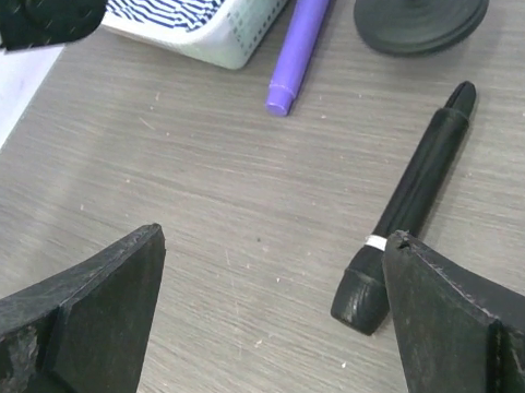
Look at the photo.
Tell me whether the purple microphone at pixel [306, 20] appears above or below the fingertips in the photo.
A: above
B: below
A
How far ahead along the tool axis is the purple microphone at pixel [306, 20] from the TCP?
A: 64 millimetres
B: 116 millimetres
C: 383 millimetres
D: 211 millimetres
C
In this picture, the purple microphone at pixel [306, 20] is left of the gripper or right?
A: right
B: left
A
